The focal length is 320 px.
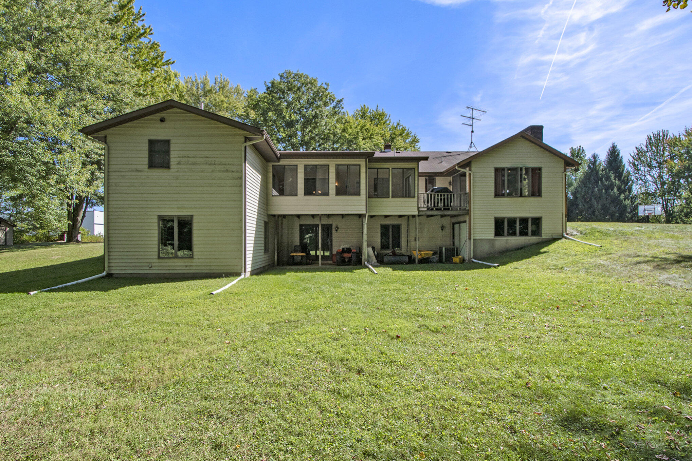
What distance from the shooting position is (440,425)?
9.49 feet

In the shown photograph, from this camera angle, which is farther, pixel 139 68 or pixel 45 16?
pixel 139 68

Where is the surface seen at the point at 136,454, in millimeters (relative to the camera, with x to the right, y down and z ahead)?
(-1656, 1767, 2555)

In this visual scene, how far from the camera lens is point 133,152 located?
11484mm

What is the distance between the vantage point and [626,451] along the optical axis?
2553 millimetres

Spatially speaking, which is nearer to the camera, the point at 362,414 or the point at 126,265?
the point at 362,414

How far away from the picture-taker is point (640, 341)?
4.72 metres

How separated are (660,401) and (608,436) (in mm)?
991

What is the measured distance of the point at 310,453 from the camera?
2562 millimetres

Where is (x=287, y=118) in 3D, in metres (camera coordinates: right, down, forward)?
(-5.64, -10.72, 30.95)

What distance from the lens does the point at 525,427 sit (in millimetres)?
2848

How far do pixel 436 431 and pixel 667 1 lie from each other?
6.47 metres

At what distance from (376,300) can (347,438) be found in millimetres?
4928

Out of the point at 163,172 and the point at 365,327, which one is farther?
the point at 163,172

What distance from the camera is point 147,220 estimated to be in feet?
37.6

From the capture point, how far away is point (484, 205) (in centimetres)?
1619

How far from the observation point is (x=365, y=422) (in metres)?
2.94

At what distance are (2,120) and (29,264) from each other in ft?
30.3

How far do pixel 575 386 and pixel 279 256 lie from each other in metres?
14.9

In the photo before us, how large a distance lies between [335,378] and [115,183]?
11.5 meters

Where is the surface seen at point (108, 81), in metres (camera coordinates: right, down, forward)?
(-16.69, -10.50, 22.73)

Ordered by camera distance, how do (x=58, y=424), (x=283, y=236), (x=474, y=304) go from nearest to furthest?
(x=58, y=424), (x=474, y=304), (x=283, y=236)

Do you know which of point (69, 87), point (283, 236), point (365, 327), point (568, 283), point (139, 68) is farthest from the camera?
point (139, 68)
